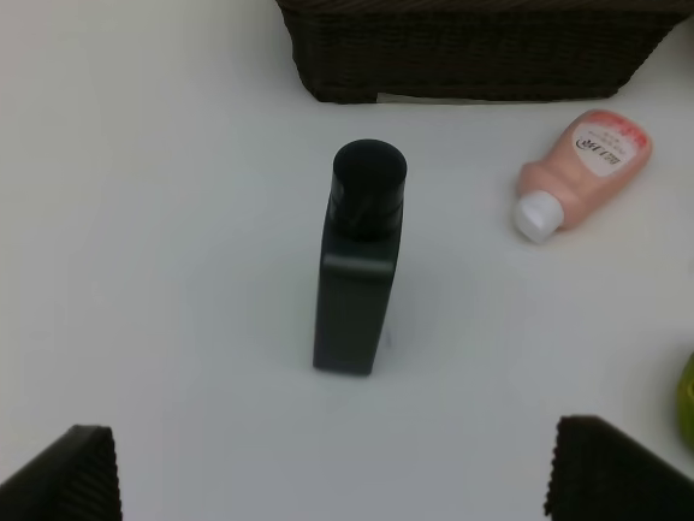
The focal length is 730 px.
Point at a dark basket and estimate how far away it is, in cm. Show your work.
Location: (466, 45)
Edges: (290, 37), (663, 37)
Span in the image = 663 - 290 = 373 px
True span ≈ 24.9 cm
Distance = focal length · true span / span in the image = 730 · 24.9 / 373 = 48.7 cm
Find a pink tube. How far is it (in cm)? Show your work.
Location: (585, 171)
Edges: (552, 148), (603, 206)
Span in the image = √((603 - 552)² + (206 - 148)²) = 77 px
True span ≈ 4.9 cm
Distance = focal length · true span / span in the image = 730 · 4.9 / 77 = 46.5 cm
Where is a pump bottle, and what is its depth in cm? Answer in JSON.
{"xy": [360, 262], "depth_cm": 31.6}
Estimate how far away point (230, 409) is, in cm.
38.8
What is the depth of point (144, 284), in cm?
43.1
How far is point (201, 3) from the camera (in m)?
0.59
